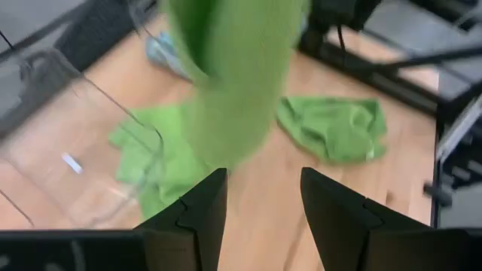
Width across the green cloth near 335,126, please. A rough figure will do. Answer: 192 mm
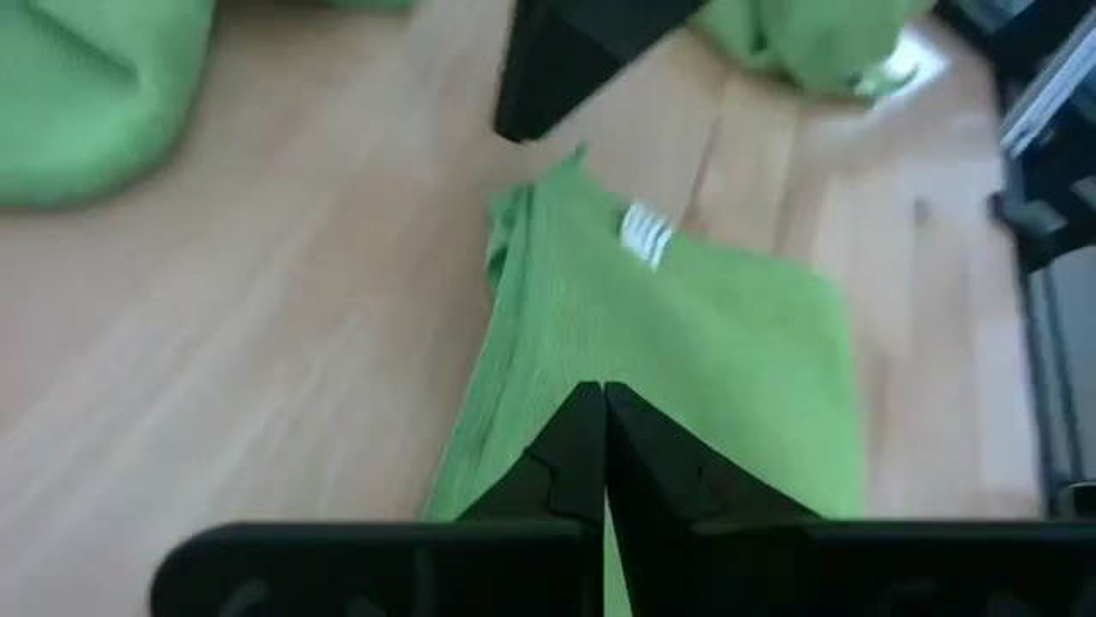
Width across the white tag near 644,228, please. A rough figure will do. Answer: 20 mm
